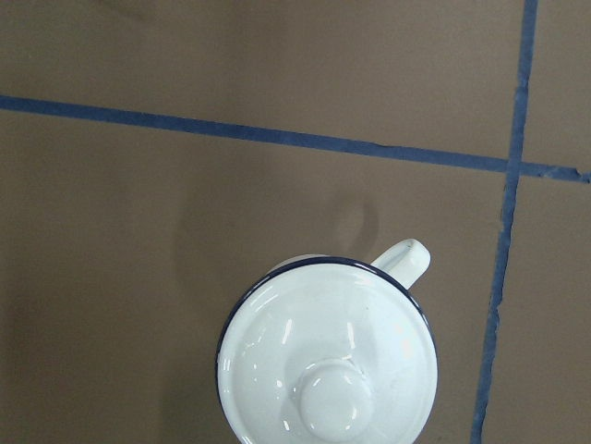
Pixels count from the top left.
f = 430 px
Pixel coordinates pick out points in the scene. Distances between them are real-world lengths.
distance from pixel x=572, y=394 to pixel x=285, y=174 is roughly 269 millimeters
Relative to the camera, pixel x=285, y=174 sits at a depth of 309 millimeters.
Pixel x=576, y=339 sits 317 millimeters from the camera.
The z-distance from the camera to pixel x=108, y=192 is 307 millimeters.
